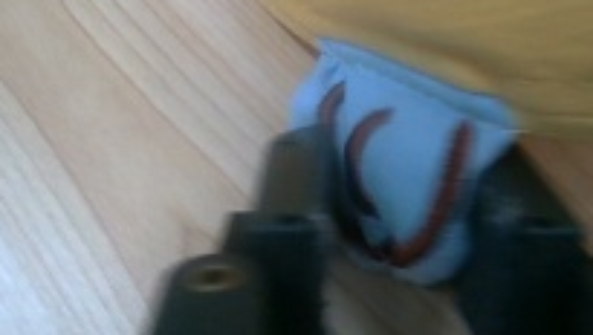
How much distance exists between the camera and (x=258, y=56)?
0.132 meters

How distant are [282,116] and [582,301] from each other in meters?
0.071

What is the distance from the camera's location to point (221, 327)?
63 millimetres

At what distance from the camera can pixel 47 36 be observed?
137 millimetres

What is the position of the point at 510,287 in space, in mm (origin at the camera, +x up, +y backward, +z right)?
(-14, -73, 25)

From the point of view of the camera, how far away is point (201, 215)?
0.117m

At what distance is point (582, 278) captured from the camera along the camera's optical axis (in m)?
0.070

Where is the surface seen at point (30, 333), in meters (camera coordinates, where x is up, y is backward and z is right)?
(-0.028, -0.110, -0.045)

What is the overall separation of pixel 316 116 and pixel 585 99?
0.129 ft

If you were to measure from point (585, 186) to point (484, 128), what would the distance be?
43 mm

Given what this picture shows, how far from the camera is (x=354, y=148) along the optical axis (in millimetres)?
92

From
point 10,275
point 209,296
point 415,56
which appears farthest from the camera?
point 10,275

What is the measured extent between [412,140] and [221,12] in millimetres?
67

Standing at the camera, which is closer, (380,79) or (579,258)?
(579,258)

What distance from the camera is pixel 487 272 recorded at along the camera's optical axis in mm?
78

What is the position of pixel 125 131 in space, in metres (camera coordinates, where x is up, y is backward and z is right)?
(0.007, -0.126, -0.034)

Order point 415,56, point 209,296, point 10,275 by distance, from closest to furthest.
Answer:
point 209,296 < point 415,56 < point 10,275

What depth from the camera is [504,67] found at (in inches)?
3.30

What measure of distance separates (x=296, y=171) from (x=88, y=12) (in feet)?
0.260

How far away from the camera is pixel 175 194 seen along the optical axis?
0.392 ft

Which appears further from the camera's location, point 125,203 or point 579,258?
point 125,203

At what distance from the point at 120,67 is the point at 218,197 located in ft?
0.122

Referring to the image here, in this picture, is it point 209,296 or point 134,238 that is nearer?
point 209,296
